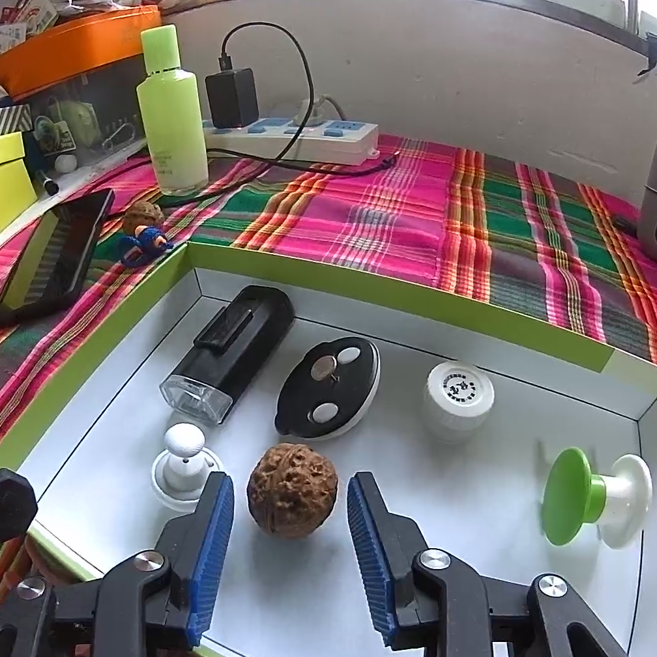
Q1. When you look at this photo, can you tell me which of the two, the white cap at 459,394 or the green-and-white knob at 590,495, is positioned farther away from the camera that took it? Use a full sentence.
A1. Of the white cap at 459,394 and the green-and-white knob at 590,495, the camera is farther from the white cap.

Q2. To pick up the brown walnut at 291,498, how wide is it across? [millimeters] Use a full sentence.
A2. The brown walnut at 291,498 has a width of 27 millimeters.

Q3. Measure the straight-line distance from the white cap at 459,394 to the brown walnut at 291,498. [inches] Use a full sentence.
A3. In the real scene, the white cap at 459,394 and the brown walnut at 291,498 are separated by 2.8 inches, point to point.

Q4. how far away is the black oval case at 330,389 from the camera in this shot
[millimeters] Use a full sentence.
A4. The range from the camera to the black oval case at 330,389 is 139 millimeters.

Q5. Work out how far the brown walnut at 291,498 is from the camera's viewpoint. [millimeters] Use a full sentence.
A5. From the viewpoint of this photo, the brown walnut at 291,498 is 113 millimeters away.

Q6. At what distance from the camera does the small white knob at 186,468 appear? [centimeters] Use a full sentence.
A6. In this image, the depth of the small white knob at 186,468 is roughly 12.5 centimeters.

